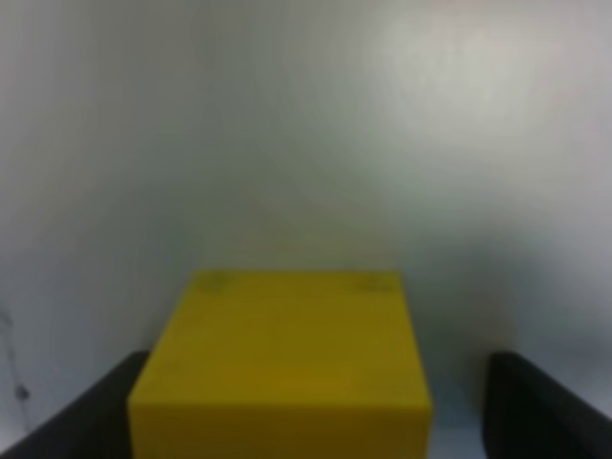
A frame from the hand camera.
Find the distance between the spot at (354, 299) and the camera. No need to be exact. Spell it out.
Eleven centimetres

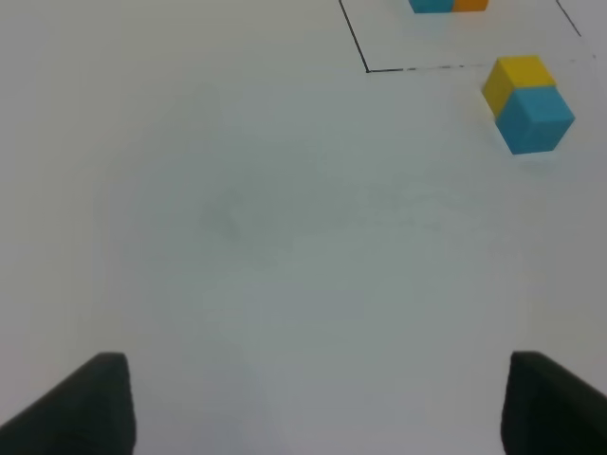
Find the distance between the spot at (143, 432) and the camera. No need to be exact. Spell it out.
Thirty-two centimetres

